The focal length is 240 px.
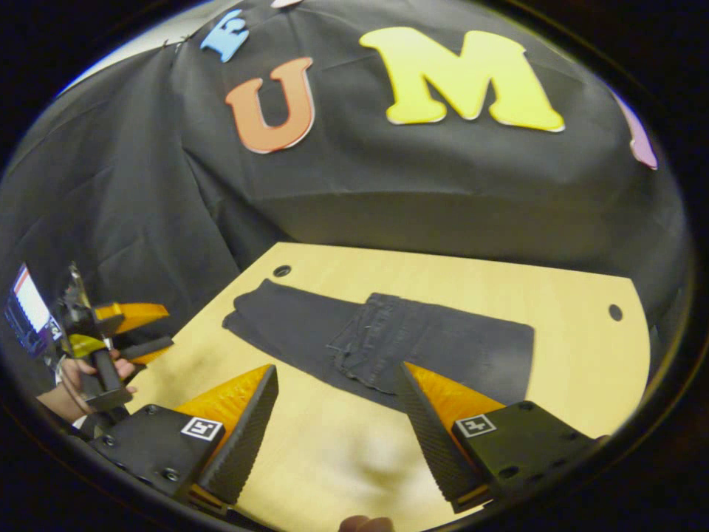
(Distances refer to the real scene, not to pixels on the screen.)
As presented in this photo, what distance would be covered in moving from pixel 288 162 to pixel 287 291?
0.36 m

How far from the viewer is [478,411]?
0.255 ft

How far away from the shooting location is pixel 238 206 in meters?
0.63

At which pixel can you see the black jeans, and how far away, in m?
(378, 343), 0.338 m

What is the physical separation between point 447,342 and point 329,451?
0.25 metres

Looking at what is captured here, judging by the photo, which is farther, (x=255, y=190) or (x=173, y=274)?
(x=173, y=274)

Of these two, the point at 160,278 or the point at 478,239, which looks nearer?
the point at 478,239

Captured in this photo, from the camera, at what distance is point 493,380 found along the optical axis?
10.03 inches

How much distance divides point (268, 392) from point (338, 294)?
40.3 centimetres

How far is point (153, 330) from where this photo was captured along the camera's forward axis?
73.1 cm

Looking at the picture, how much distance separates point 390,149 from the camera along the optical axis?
0.43 m

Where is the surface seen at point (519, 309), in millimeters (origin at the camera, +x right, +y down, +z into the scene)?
(322, 92, 370)

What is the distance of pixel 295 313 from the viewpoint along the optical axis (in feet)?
1.46

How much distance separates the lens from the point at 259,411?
8.9cm

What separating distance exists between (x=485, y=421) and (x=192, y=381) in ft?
1.61

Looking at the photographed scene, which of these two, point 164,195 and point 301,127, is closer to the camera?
point 301,127

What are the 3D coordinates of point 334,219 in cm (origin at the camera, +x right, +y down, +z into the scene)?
(-5.3, -14.0, 61.8)

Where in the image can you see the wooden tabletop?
(570, 347)

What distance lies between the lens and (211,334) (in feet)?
1.45
